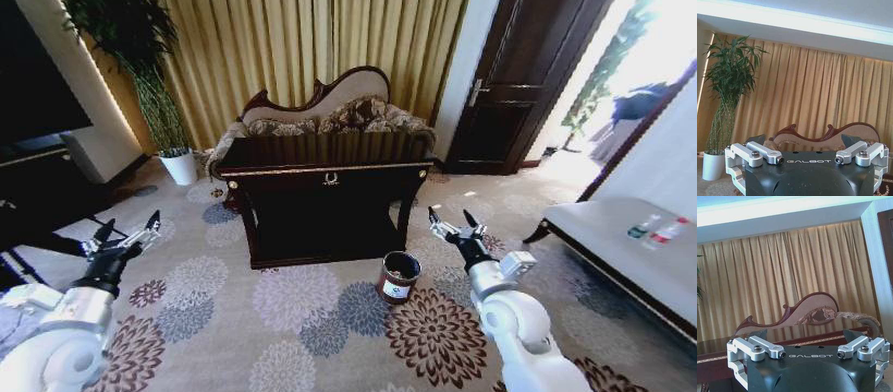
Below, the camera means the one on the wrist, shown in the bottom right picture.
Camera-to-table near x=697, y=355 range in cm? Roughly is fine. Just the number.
87
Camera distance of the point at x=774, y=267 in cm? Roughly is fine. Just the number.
299
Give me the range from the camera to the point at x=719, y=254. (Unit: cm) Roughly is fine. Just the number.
301
